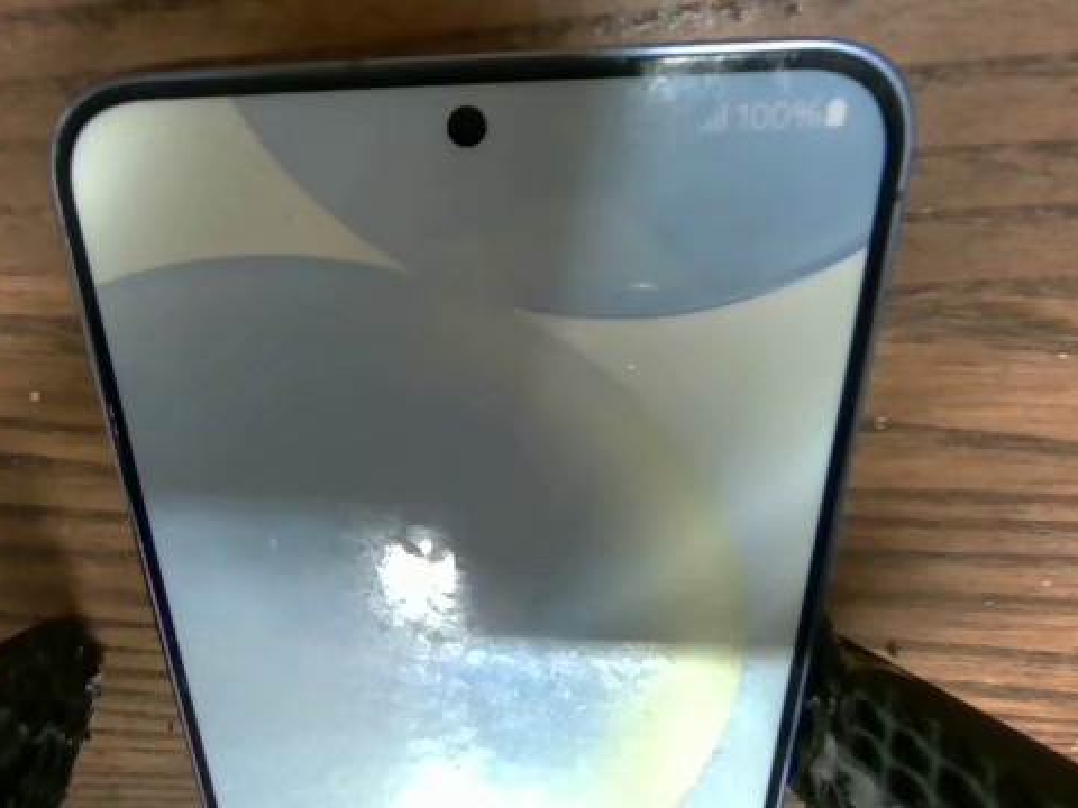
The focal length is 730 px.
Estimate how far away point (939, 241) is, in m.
0.073
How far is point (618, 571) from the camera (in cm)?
8.3
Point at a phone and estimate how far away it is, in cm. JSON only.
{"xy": [479, 281], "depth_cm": 7.1}
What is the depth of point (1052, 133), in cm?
6.9
